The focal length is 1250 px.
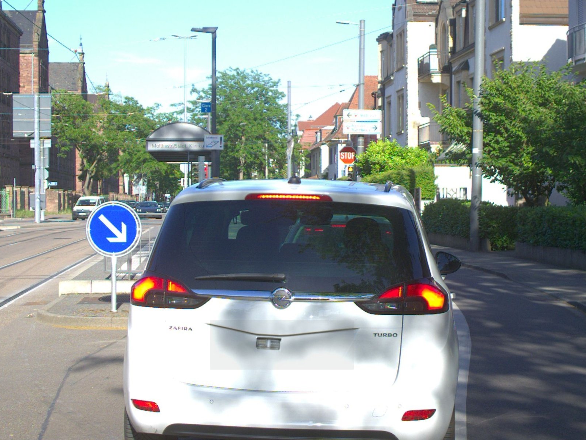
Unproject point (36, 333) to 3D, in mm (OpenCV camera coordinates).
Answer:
(-2909, 1275, 14186)

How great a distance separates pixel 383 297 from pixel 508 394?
4216mm

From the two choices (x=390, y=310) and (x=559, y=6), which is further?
(x=559, y=6)

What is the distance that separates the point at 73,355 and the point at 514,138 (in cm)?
2430

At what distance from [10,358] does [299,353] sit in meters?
6.10

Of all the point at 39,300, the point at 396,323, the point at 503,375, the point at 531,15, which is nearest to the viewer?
the point at 396,323

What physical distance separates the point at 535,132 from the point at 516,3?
71.2 ft

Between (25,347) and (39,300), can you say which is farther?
(39,300)

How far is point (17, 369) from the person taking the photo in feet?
37.0

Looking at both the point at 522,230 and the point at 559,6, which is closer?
the point at 522,230

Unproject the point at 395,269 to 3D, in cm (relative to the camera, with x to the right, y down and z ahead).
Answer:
(51, 25, 632)

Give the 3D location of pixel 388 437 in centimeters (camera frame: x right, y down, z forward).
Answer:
(46, 105, 613)

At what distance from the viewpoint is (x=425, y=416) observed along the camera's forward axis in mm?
6208

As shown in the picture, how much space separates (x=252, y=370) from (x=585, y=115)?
23601 mm

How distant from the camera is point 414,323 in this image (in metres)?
6.24

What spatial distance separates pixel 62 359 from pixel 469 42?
53.1 meters

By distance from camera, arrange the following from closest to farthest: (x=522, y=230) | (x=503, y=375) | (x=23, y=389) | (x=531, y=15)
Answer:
(x=23, y=389) → (x=503, y=375) → (x=522, y=230) → (x=531, y=15)

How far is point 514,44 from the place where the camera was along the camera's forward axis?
51129 millimetres

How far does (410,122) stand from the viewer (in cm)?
7032

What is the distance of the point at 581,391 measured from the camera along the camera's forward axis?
35.0 ft

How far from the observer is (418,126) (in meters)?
67.2

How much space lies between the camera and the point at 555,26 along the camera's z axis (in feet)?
163

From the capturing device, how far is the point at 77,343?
42.5 ft
